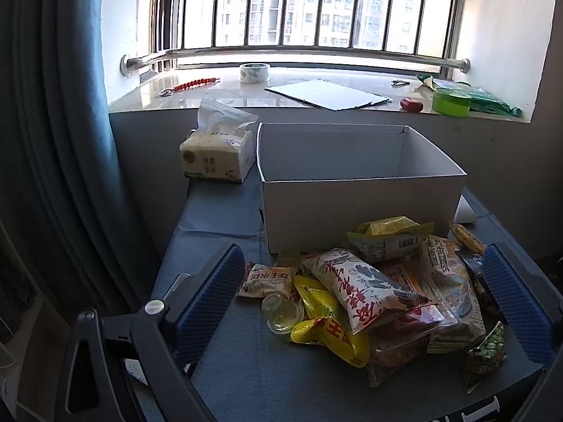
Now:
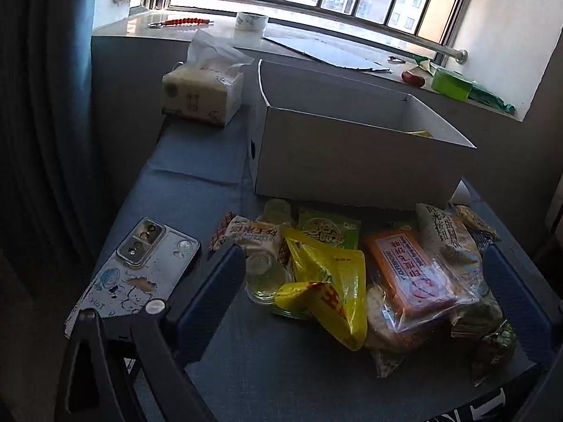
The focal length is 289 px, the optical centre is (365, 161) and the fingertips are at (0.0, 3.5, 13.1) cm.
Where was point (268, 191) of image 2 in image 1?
[277, 249]
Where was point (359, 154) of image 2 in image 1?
[353, 201]
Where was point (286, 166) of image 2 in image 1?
[291, 220]
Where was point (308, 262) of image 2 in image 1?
[315, 302]
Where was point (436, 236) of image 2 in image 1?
[428, 263]
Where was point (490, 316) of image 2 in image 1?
[471, 334]
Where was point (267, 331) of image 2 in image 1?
[284, 355]
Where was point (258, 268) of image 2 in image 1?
[274, 306]
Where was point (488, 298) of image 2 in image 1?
[468, 318]
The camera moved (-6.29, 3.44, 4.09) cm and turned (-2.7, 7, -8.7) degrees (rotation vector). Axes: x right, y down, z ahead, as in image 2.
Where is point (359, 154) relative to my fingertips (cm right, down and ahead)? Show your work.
In image 1: (353, 201)
Lens distortion: small
Corrected for the turn = (353, 201) rotated by (2.7, -7, 8.7) degrees = (313, 183)
Disparity in x = 313 - 359 = -46 px
Pixels from centre = 313 - 365 = -52 px
Depth = (focal length · move right - pixels from centre · move ahead) / disparity = (289 · (-6.29) - (-52) · 4.09) / (-46) = (-1817.81 - (-212.68)) / (-46) = -1605.13 / (-46) = 34.9 cm
Right of the camera = (x - centre x) · depth / focal length = (359 - 365) · 34.9 / 289 = -0.7 cm
Down from the camera = (y - centre y) · depth / focal length = (154 - 161) · 34.9 / 289 = -0.8 cm
Offset = (right, down, depth) - fingertips = (-0.7, -0.8, 34.9) - (0.0, 3.5, 13.1) = (-0.7, -4.3, 21.8) cm
Between the fingers? no
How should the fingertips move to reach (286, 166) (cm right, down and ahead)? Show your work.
In image 1: (291, 220)
Lens distortion: small
Corrected for the turn = (291, 220) rotated by (2.7, -7, 8.7) degrees = (245, 193)
Disparity in x = 245 - 286 = -41 px
Pixels from centre = 245 - 365 = -120 px
Depth = (focal length · move right - pixels from centre · move ahead) / disparity = (289 · (-6.29) - (-120) · 4.09) / (-41) = (-1817.81 - (-490.8)) / (-41) = -1327.01 / (-41) = 32.4 cm
Right of the camera ≈ -9.1 cm
Down from the camera ≈ 0.6 cm
Offset = (right, down, depth) - fingertips = (-9.1, 0.6, 32.4) - (0.0, 3.5, 13.1) = (-9.1, -2.9, 19.3) cm
Between the fingers? no
